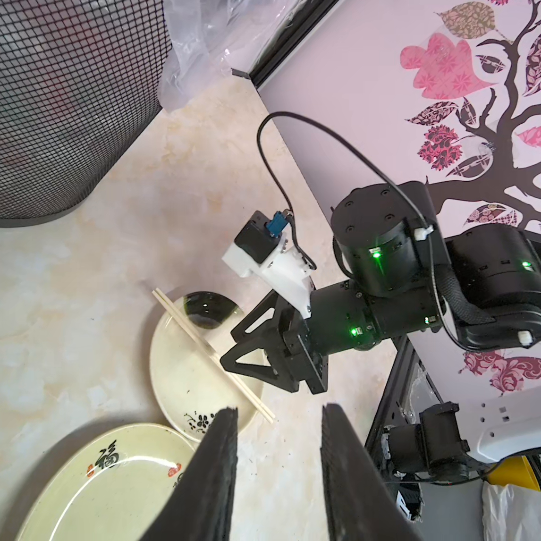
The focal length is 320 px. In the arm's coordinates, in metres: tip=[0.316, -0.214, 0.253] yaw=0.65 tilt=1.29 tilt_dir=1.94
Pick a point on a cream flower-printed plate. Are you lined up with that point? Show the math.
Cream flower-printed plate: pixel (105, 498)
Spot straight below the gripper: (52, 489)
Error right in the image ≈ 0.042 m
Error up in the image ≈ -0.002 m
Image right, in the arm's axes = (cos(yaw), sin(yaw)) = (cos(0.65), sin(0.65)) = (0.796, 0.605)
Image up, in the arm's axes = (-sin(yaw), cos(yaw)) = (-0.605, 0.796)
Move = error right * image right + error up * image up = 0.042 * (0.796, 0.605) + (-0.002) * (-0.605, 0.796) = (0.035, 0.024) m
New position = tip + move = (0.316, -0.214) + (0.035, 0.024) = (0.351, -0.190) m
Distance to move = sqrt(0.035^2 + 0.024^2) = 0.042 m
Lined up (within 0.02 m)? 0.042 >= 0.02, so no
